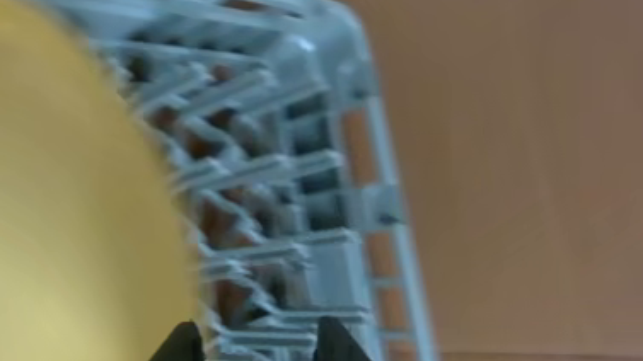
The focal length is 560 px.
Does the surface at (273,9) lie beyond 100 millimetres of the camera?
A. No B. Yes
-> B.
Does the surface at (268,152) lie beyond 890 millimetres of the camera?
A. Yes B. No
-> B.
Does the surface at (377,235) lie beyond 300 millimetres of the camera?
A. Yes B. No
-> A.
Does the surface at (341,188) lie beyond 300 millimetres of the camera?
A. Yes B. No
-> A.
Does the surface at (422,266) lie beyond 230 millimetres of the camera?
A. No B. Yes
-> B.
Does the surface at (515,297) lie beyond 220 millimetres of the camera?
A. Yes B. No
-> A.
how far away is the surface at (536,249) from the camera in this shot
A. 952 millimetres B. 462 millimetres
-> B.
